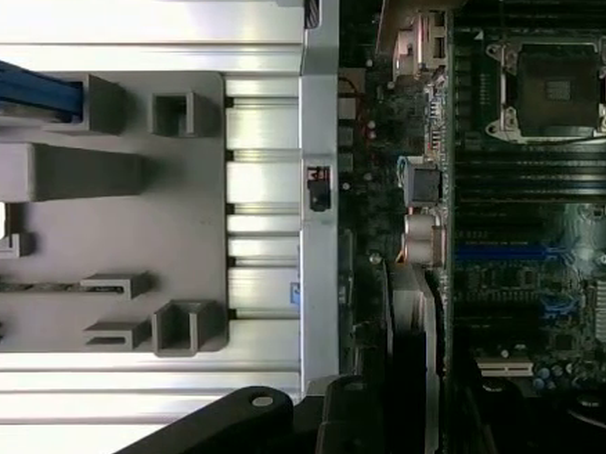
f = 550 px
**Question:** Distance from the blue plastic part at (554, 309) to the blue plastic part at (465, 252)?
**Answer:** 7.6 centimetres

